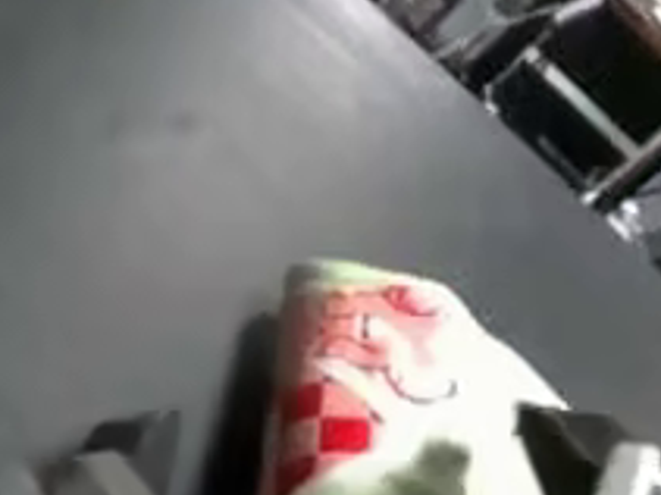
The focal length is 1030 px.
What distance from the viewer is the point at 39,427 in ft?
0.665

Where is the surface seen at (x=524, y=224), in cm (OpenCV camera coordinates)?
(9.7, -1.2, 52.1)

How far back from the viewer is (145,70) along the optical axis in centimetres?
33.3

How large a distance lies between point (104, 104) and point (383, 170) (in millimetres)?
155

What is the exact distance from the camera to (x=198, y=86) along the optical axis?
0.354 meters

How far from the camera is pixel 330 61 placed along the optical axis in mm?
470

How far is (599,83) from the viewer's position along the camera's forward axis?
4.095 metres

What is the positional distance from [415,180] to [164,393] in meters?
0.234

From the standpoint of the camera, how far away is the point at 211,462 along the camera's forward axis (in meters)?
0.236

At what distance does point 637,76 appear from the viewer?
4047mm

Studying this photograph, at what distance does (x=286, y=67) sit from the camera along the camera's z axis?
0.426 meters

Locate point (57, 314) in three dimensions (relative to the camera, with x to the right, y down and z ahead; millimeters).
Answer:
(-60, 15, 227)

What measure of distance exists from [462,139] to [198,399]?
32.1 cm

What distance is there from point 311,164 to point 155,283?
5.24 inches

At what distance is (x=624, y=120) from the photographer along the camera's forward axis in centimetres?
410.8

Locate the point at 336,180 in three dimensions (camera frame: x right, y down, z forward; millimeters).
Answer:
(2, -26, 389)
